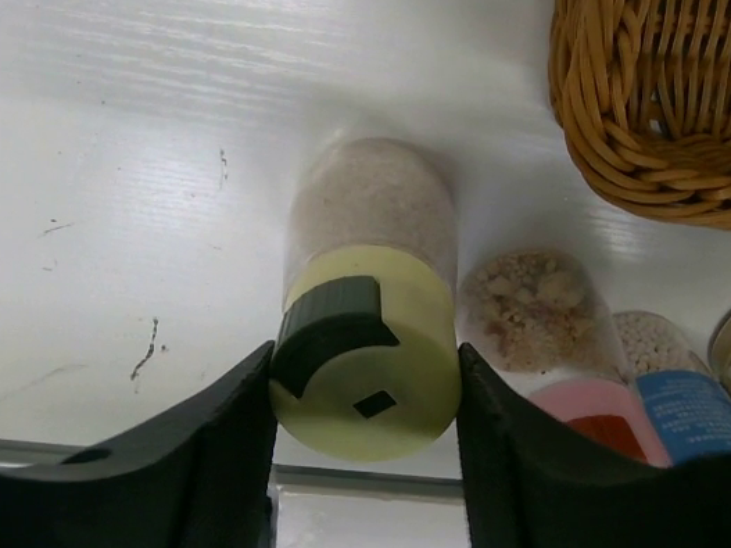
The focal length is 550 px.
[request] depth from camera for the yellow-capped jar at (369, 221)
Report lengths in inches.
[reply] approximately 6.4 inches
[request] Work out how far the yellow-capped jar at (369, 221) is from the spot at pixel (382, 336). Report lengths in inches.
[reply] approximately 2.1 inches
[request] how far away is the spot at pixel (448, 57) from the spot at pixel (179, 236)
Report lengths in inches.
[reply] approximately 5.0 inches
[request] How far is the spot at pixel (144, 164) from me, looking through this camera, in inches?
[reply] approximately 8.3 inches
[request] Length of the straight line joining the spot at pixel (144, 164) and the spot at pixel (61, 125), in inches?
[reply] approximately 1.2 inches
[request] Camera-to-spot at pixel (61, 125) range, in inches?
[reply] approximately 8.1 inches
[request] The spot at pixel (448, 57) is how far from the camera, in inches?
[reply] approximately 7.5 inches
